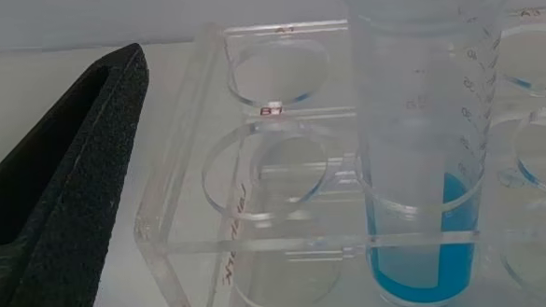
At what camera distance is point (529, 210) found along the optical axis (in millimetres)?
208

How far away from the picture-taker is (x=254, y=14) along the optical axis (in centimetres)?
30.0

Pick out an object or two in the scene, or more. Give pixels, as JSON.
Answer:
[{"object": "clear blue-pigment test tube", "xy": [422, 121]}]

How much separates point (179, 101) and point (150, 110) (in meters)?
0.015

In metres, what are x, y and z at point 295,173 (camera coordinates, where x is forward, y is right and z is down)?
(0.240, 0.009, 0.007)

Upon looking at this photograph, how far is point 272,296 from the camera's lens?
207 millimetres

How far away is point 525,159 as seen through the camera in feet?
0.726

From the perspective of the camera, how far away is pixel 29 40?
12.98 inches

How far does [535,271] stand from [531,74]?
0.307 ft

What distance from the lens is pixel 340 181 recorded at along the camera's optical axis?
236 millimetres

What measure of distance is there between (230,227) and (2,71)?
177mm

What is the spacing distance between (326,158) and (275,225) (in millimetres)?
36

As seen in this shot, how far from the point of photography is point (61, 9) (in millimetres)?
312

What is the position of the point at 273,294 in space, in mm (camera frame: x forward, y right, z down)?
(208, 1, 46)

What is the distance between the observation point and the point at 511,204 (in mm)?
212
